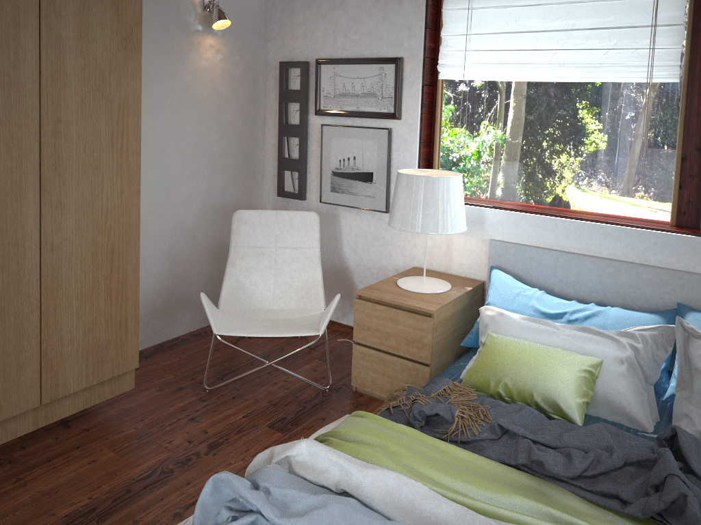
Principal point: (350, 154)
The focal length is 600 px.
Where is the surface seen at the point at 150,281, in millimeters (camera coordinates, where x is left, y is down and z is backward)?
(1139, 727, -3397)

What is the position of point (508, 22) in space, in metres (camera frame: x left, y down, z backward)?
(-0.85, -0.71, -3.21)

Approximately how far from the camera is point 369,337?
2.90 m

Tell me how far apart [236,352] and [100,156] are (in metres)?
1.53

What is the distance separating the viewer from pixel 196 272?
12.0 feet

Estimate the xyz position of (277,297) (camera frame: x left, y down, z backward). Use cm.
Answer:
(41, 81, -335)

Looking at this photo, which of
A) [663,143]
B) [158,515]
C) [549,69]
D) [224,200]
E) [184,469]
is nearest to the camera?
[158,515]

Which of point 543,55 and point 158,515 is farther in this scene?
point 543,55

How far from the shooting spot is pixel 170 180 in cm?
346

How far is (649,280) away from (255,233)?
6.71ft

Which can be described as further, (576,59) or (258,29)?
(258,29)

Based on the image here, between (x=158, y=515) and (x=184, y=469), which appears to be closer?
(x=158, y=515)

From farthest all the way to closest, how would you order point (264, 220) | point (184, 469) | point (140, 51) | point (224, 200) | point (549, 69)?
point (224, 200) > point (264, 220) > point (549, 69) > point (140, 51) > point (184, 469)

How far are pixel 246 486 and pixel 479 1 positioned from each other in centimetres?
262

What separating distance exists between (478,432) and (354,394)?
1115 millimetres

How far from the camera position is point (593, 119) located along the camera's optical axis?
300cm

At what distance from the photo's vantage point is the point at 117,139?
8.14 ft

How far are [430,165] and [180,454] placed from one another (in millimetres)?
1978

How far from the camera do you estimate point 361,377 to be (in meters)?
2.94

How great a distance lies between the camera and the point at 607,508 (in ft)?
5.24

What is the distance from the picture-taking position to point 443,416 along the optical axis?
2.02 m

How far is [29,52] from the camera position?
85.1 inches

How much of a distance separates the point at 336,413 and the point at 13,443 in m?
1.35
